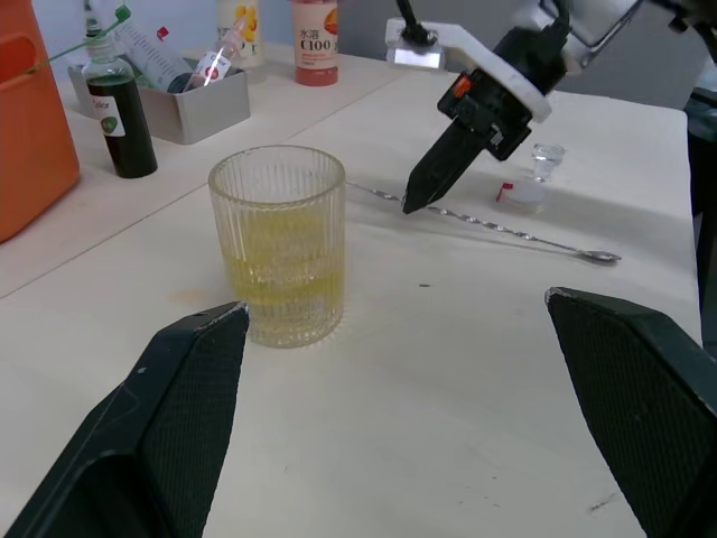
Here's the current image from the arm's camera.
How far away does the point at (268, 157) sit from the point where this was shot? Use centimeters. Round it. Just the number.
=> 25
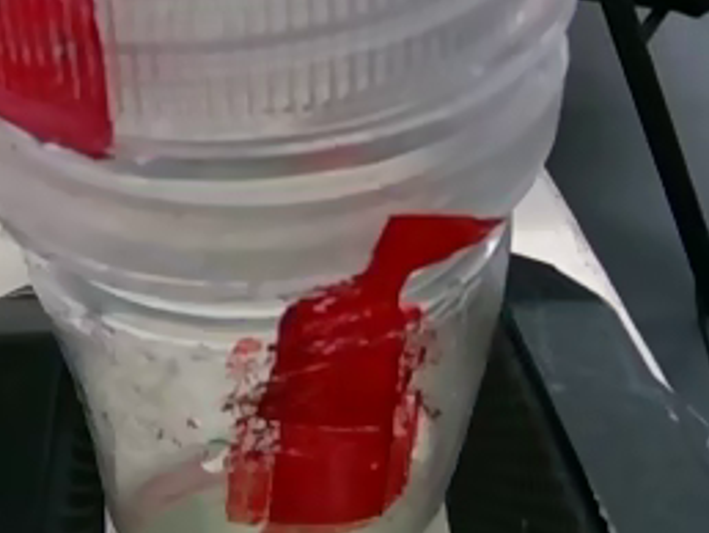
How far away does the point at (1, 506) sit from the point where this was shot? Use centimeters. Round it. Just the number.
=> 6
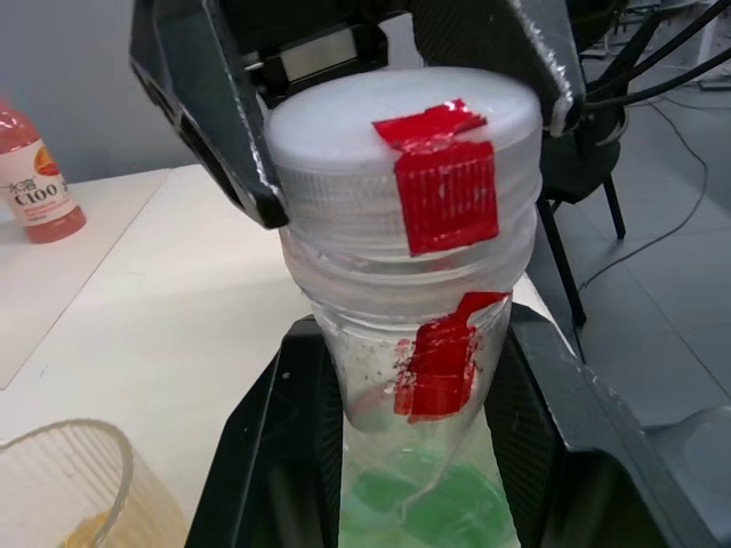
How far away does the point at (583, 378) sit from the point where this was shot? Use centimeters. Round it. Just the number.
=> 6
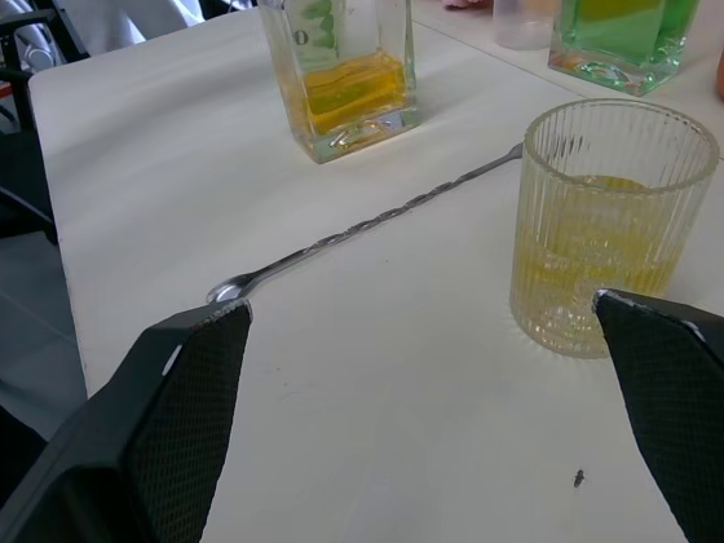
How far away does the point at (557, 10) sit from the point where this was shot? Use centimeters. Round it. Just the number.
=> 41
